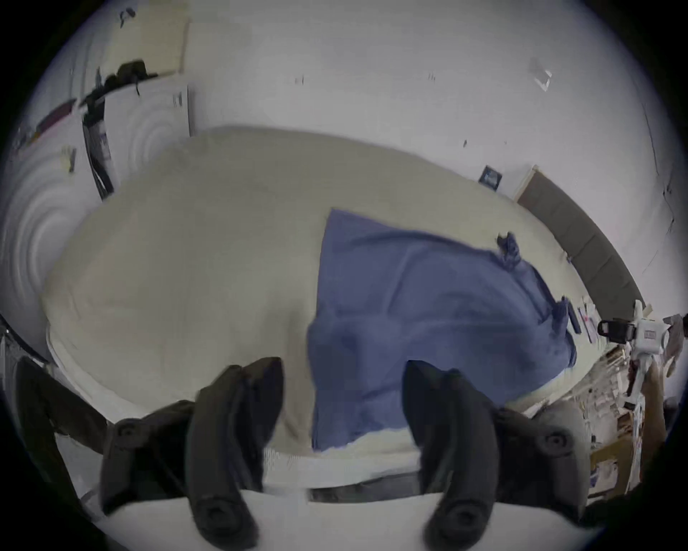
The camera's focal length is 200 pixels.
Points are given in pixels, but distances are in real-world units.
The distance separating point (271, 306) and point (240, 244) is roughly 11.8 centimetres.
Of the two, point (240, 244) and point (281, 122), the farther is point (281, 122).
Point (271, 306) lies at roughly 23.5 centimetres from the camera.
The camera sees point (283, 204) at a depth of 36.1 centimetres.
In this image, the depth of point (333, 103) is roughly 79.8 centimetres.
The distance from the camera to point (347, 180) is 48.2 centimetres.
